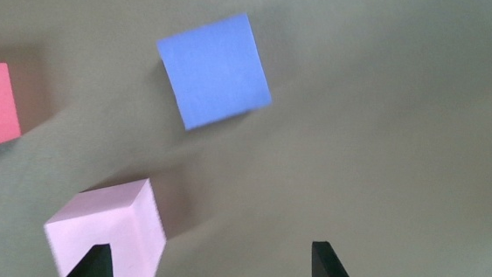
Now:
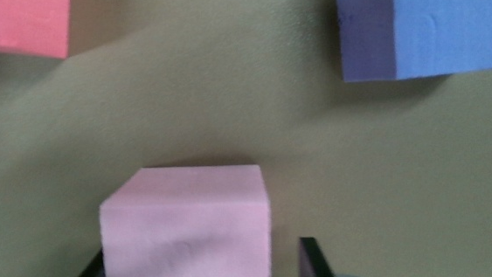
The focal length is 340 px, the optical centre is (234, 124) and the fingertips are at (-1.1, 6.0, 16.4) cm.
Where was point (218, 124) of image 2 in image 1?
[120, 157]
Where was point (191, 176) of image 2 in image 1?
[104, 194]
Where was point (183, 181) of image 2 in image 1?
[99, 198]
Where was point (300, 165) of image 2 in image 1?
[174, 173]
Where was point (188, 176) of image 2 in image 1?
[102, 195]
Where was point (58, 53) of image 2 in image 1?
[15, 135]
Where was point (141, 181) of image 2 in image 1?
[74, 203]
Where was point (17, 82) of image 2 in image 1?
out of view
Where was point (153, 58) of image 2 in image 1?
[74, 125]
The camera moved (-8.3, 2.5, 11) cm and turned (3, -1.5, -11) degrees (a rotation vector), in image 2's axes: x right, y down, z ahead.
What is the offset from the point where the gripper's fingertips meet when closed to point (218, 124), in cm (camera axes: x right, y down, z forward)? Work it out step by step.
In image 1: (120, 157)
Lens distortion: small
Without the rotation = (120, 157) rotated by (-3, 1.5, 11) degrees = (123, 153)
Parallax in x = 123 - 218 = -95 px
Pixels from centre = 123 - 234 = -111 px
Depth = (focal length * move right - pixels from centre * move ahead) / parallax = (340 * (-8.3) - (-111) * 11) / (-95) = (-2822 - (-1221)) / (-95) = -1601 / (-95) = 16.9 cm
Right of the camera = (x - centre x) * depth / focal length = (218 - 234) * 16.9 / 340 = -0.8 cm
Down from the camera = (y - centre y) * depth / focal length = (124 - 124) * 16.9 / 340 = 0.0 cm
Offset = (right, down, depth) - fingertips = (-0.8, 0.0, 16.9) - (-1.1, 6.0, 16.4) = (0.3, -6.0, 0.5) cm
Between the fingers? no
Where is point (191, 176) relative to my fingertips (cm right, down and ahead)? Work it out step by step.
In image 1: (104, 194)
Lens distortion: small
Without the rotation = (104, 194) rotated by (-3, 1.5, 11) degrees = (100, 186)
Parallax in x = 100 - 191 = -91 px
Pixels from centre = 100 - 234 = -134 px
Depth = (focal length * move right - pixels from centre * move ahead) / parallax = (340 * (-8.3) - (-134) * 11) / (-91) = (-2822 - (-1474)) / (-91) = -1348 / (-91) = 14.8 cm
Right of the camera = (x - centre x) * depth / focal length = (191 - 234) * 14.8 / 340 = -1.9 cm
Down from the camera = (y - centre y) * depth / focal length = (176 - 124) * 14.8 / 340 = 2.3 cm
Offset = (right, down, depth) - fingertips = (-1.9, 2.3, 14.8) - (-1.1, 6.0, 16.4) = (-0.8, -3.7, -1.6) cm
Between the fingers? no
